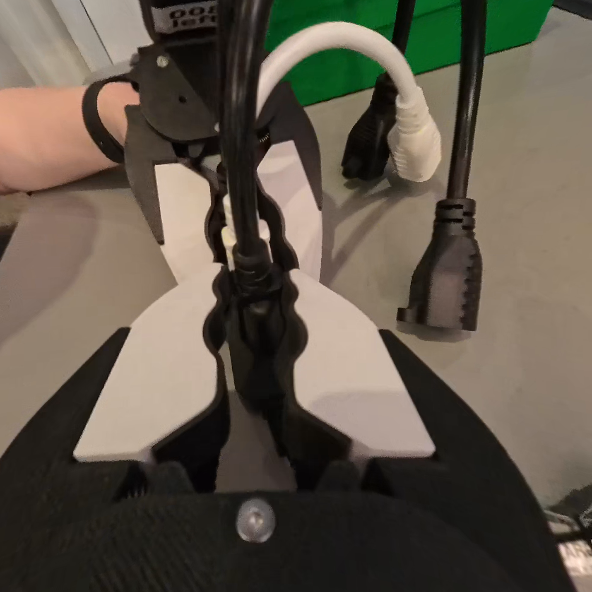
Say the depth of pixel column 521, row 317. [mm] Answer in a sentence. The camera is 183 mm from pixel column 521, row 317.
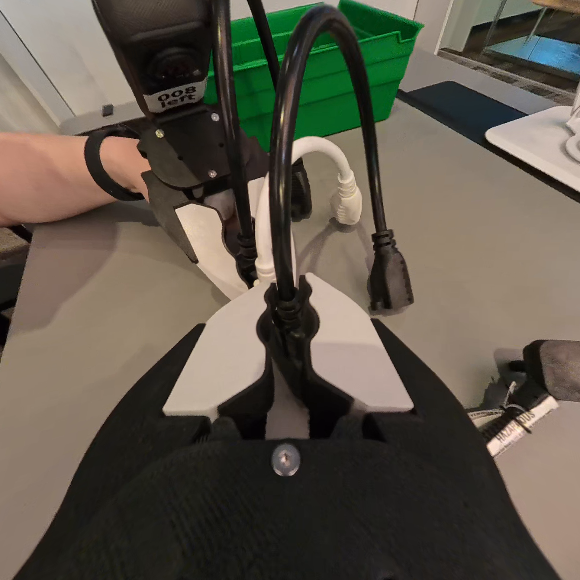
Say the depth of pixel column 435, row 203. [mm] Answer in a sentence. The camera is 275 mm from pixel column 435, row 203.
